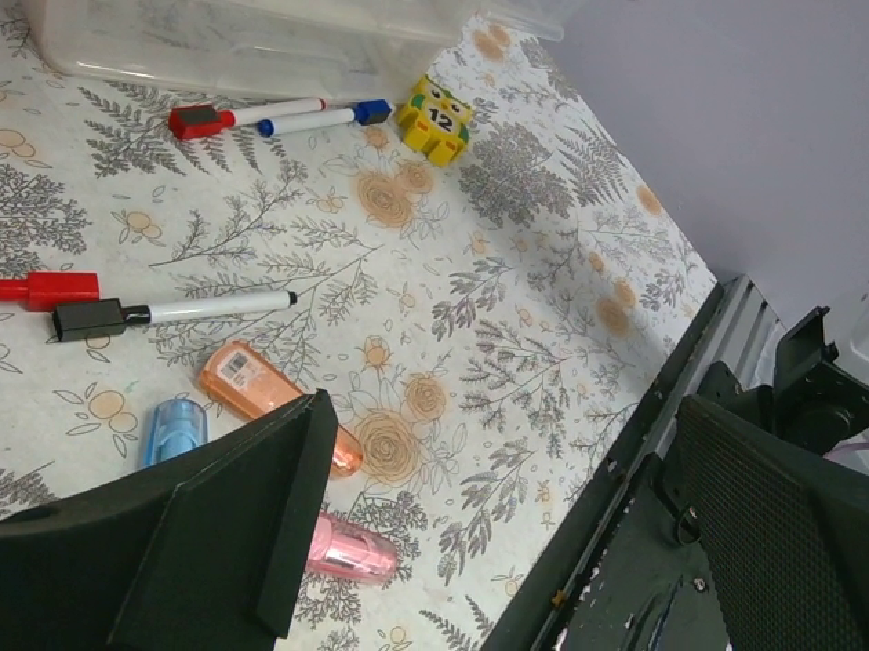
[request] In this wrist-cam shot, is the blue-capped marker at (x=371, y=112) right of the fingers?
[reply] Nope
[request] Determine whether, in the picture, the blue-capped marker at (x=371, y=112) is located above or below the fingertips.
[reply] The blue-capped marker at (x=371, y=112) appears above the fingertips in the picture.
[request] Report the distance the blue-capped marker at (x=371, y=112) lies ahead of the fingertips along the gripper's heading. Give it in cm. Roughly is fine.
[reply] 30 centimetres along the approach axis.
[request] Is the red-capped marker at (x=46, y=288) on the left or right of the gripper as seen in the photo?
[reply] I'd say left.
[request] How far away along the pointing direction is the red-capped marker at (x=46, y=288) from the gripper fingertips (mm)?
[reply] 81 millimetres ahead.
